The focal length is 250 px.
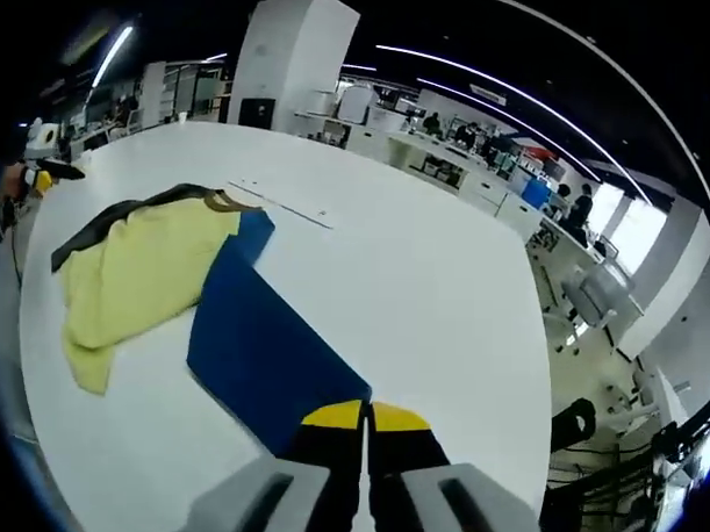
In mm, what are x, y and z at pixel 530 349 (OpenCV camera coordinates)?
(287, 130, 308)

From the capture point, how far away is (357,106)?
6.430 feet

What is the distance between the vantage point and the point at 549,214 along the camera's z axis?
5.517 ft

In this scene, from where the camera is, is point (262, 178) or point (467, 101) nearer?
point (262, 178)

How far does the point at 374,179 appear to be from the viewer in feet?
2.37

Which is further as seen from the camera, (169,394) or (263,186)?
(263,186)

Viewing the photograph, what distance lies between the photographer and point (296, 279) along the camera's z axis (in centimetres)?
30.6

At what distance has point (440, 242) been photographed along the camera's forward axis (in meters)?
0.50

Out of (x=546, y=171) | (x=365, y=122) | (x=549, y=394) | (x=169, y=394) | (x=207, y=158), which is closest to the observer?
(x=169, y=394)

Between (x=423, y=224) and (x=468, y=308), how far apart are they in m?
0.25

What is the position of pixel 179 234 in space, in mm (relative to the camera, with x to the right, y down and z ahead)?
(-271, -55, 306)

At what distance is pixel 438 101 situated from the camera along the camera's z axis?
5131 millimetres

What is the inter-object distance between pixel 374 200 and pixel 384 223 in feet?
0.37

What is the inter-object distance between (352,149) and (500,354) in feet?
7.39

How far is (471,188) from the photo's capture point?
6.115 ft

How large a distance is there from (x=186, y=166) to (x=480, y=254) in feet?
2.67

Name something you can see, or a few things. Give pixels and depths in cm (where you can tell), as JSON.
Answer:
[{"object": "blue sleeve", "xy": [269, 356]}, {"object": "strip", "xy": [282, 206], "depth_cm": 45.0}, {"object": "black sleeve", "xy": [106, 222]}, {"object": "collar", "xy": [222, 201], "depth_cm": 40.4}]

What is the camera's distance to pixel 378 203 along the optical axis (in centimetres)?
56.6
